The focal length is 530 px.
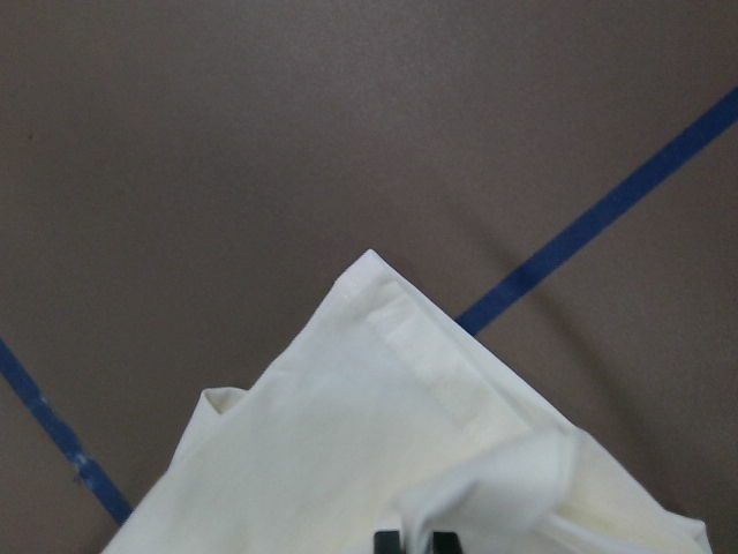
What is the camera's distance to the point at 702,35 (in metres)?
0.205

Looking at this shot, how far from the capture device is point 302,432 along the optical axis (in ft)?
0.702

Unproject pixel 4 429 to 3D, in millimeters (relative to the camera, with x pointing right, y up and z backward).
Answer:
(-165, -69, -238)

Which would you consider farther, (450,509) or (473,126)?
(473,126)

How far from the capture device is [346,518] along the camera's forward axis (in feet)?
0.691

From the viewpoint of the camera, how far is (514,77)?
213 mm

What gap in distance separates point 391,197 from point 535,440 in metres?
0.109

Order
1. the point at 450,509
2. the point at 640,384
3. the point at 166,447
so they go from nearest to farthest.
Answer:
1. the point at 450,509
2. the point at 640,384
3. the point at 166,447

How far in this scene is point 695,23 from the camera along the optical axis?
0.205 m

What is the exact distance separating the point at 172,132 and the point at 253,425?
0.129 metres

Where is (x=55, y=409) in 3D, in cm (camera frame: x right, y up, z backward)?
(-13.9, -5.9, -23.5)

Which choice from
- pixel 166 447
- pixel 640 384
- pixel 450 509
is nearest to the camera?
pixel 450 509

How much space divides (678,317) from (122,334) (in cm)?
22.8

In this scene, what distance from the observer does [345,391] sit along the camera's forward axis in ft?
0.698

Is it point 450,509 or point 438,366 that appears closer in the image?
point 450,509

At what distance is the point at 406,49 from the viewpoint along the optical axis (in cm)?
21.9

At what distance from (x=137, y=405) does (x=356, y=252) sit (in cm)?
11.6

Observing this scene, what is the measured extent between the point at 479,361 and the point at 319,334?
0.064 metres

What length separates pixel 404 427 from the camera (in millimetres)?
210

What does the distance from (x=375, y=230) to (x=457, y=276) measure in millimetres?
38

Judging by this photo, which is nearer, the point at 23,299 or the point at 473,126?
the point at 473,126

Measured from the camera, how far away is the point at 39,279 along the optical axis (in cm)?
23.7

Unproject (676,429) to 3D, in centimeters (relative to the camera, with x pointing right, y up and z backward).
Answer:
(11.6, -5.9, -20.3)
